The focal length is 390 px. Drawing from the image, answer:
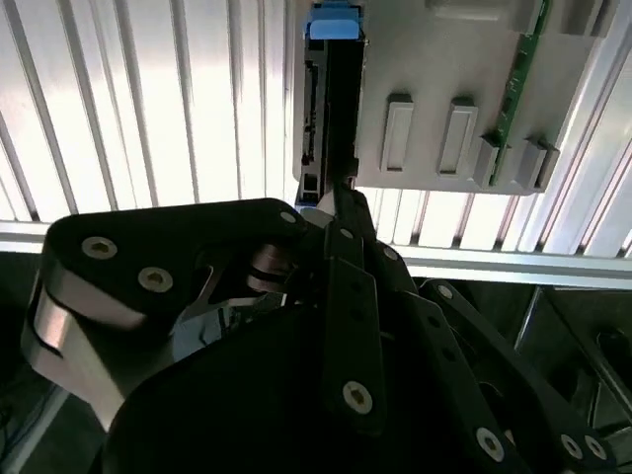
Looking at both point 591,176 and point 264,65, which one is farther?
point 591,176

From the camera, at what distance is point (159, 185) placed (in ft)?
1.130

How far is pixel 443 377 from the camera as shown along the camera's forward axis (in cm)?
7.7

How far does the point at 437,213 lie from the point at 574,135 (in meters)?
0.120

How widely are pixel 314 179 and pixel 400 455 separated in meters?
0.122

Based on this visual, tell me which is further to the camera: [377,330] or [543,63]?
[543,63]

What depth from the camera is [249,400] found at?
0.211 feet

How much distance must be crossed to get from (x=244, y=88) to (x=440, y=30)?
147 millimetres

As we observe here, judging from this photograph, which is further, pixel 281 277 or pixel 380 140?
pixel 380 140

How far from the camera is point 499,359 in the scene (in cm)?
10.1

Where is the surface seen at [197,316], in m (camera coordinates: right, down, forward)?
(-0.030, 0.021, 0.099)

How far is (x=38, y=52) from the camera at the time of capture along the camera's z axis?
0.289 metres

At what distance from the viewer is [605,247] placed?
1.186ft

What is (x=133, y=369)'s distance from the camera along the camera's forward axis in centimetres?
7.0

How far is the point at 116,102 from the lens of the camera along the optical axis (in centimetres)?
30.7

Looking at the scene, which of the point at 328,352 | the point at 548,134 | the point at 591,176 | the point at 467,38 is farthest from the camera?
the point at 591,176

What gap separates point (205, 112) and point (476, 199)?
239 millimetres

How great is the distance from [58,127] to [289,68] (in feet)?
0.649

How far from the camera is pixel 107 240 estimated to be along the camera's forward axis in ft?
0.257

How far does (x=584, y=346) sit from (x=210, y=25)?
45.01 inches

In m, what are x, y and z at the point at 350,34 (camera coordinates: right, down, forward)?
(0.012, -0.067, 0.130)

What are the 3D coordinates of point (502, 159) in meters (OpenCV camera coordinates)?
(0.137, -0.055, 0.284)

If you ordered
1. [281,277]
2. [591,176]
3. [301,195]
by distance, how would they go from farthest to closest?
[591,176] > [301,195] > [281,277]
